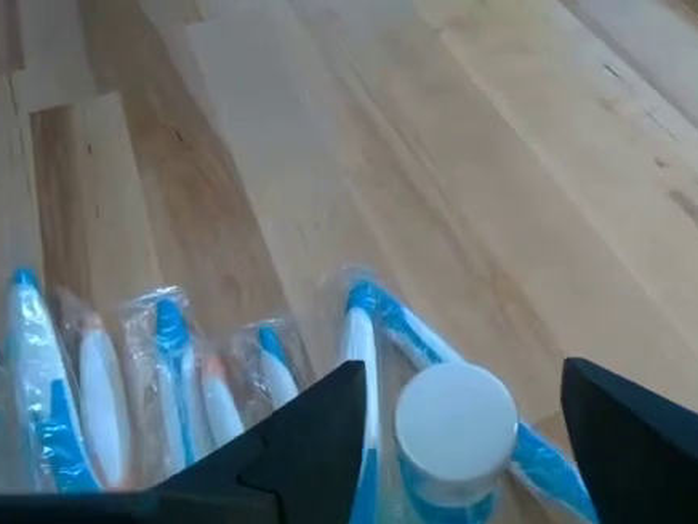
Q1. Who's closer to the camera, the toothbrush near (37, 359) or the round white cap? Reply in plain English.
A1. The round white cap is the nearer one.

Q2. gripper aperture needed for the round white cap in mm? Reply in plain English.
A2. It measures about 20 mm.

